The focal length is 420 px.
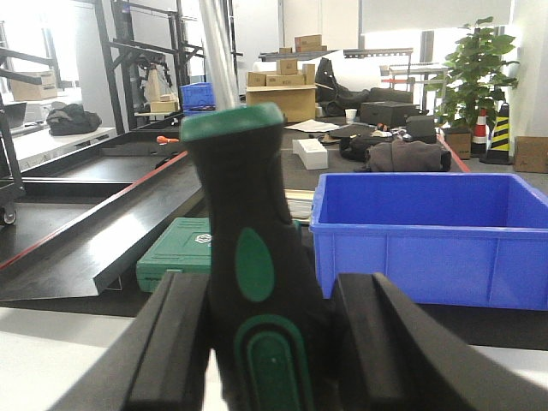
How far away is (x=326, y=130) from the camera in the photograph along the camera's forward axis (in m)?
2.441

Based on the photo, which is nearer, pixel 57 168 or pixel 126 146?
pixel 57 168

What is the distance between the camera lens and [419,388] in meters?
0.077

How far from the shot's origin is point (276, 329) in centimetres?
9.2

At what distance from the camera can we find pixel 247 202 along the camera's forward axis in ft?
0.306

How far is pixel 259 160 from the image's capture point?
9.2 centimetres

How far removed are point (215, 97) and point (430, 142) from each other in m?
2.057

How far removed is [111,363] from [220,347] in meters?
0.026

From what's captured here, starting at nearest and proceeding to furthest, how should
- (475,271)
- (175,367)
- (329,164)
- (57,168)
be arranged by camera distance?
(175,367)
(475,271)
(329,164)
(57,168)

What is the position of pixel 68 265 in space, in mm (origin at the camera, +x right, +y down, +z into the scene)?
(-492, 178, 1031)

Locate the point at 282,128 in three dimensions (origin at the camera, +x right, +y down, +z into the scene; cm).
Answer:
(0.2, -1.4, 9.5)

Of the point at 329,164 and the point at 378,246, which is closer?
the point at 378,246

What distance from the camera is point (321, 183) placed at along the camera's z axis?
1040 millimetres

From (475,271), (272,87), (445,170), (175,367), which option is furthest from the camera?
(272,87)

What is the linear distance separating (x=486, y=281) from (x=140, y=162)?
203.4 cm

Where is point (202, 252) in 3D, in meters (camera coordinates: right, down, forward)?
(-0.157, 0.133, 0.942)

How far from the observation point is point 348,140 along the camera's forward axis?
197.2 centimetres

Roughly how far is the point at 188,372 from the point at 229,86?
93 mm

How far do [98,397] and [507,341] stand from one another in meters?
0.862

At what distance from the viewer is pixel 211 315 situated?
0.321ft

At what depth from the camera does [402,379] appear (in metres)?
0.079

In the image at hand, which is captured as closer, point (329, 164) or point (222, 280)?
point (222, 280)
